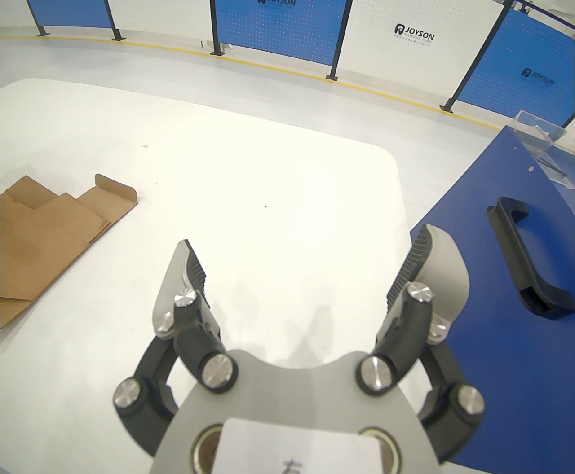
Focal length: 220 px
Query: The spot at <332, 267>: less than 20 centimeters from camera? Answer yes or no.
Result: no
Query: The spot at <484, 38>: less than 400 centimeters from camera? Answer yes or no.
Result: yes
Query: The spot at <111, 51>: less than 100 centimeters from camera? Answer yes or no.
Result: no
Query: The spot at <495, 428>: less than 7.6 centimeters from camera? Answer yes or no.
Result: no
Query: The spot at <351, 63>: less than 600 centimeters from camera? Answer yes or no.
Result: yes
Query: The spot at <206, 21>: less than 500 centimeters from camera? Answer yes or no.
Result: yes
